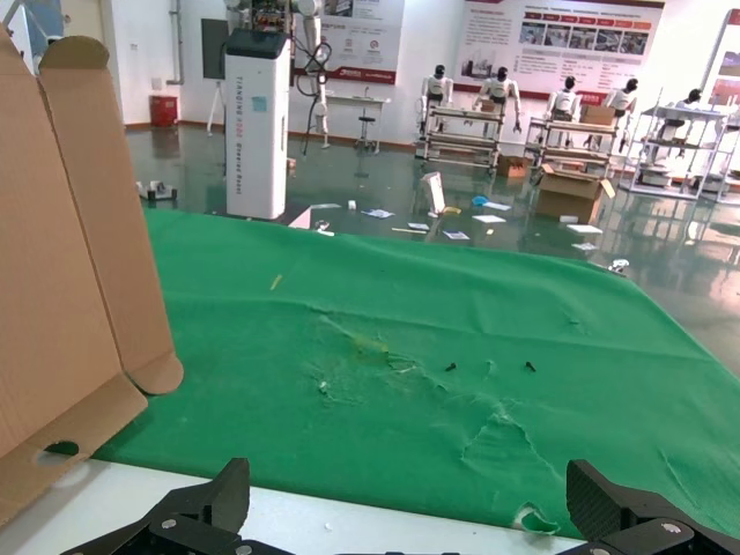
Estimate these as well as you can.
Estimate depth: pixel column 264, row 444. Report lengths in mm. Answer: 352
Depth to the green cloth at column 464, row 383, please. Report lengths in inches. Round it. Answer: 18
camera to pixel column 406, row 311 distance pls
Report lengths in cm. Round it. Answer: 59
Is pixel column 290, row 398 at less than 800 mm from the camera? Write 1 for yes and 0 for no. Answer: 1
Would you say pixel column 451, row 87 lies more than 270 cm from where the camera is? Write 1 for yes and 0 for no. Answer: 1
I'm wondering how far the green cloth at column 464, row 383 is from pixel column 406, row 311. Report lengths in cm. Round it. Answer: 15
